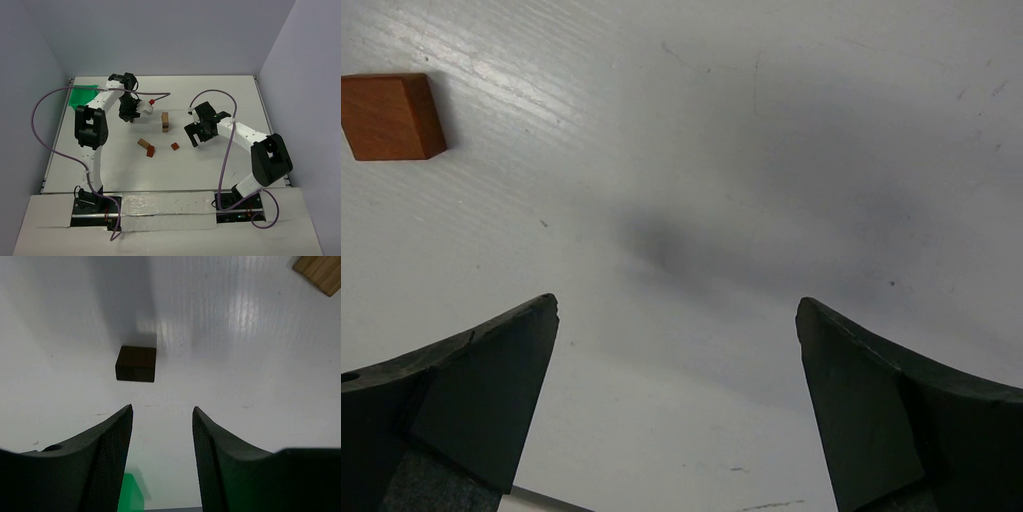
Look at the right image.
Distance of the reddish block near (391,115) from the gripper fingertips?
About 0.125 m
